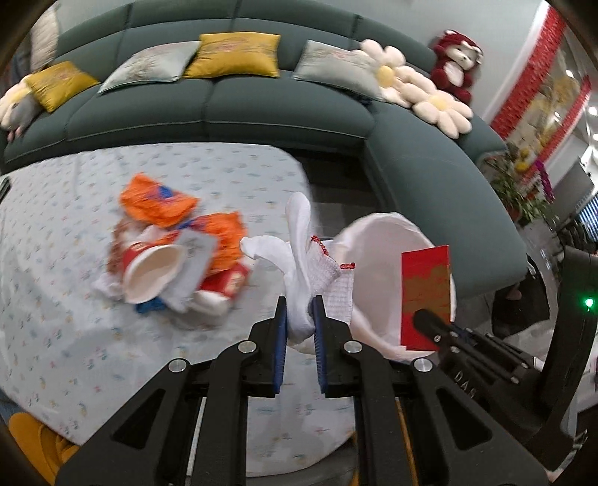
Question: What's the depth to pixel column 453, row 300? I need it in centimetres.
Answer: About 34.3 cm

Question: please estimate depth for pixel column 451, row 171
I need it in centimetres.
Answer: About 76.6 cm

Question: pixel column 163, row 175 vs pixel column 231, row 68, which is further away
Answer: Pixel column 231, row 68

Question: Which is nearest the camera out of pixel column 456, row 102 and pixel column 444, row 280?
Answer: Pixel column 444, row 280

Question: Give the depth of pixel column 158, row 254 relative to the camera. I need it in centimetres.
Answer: About 22.4 cm

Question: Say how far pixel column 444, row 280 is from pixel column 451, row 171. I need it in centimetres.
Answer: About 84.4 cm

